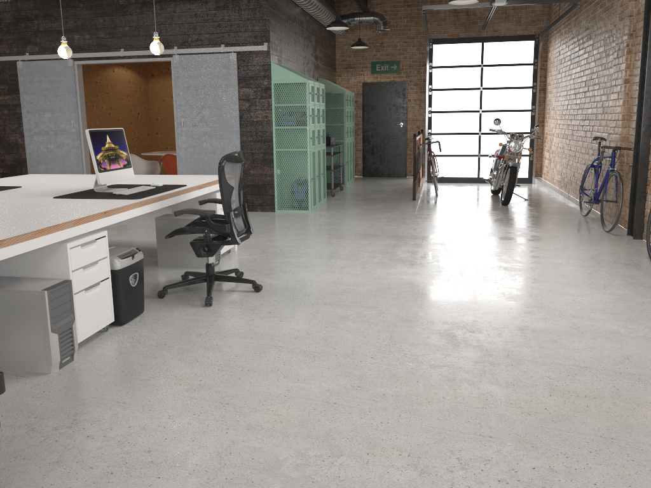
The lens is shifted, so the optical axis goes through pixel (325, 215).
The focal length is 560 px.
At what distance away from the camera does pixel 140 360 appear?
3.13 m

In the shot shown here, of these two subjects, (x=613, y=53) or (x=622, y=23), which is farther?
(x=613, y=53)

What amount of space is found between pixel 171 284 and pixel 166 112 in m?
10.1

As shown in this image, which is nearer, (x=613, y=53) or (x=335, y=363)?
(x=335, y=363)

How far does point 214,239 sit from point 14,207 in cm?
133

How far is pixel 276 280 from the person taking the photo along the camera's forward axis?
4646 mm

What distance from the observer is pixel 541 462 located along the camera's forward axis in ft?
7.06

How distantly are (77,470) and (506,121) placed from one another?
1140 cm

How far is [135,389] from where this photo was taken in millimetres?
2792

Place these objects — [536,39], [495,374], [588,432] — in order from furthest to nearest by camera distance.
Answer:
[536,39], [495,374], [588,432]

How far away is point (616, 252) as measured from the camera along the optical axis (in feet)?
17.8

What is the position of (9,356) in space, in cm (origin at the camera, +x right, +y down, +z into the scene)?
(-169, 75, 301)

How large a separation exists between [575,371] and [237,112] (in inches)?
238

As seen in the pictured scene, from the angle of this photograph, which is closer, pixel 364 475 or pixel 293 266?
pixel 364 475

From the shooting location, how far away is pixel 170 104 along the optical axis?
1348 cm

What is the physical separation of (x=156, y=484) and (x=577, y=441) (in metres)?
1.66

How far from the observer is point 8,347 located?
3.01 metres

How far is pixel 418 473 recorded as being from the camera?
210 cm

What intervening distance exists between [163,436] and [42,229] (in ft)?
4.21

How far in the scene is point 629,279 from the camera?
4537 mm

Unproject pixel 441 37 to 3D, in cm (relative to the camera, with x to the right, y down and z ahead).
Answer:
(247, -379, 1201)

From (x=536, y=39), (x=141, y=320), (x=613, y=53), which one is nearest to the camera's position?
(x=141, y=320)

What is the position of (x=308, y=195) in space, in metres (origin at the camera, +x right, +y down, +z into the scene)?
(-0.24, -0.28, 7.96)
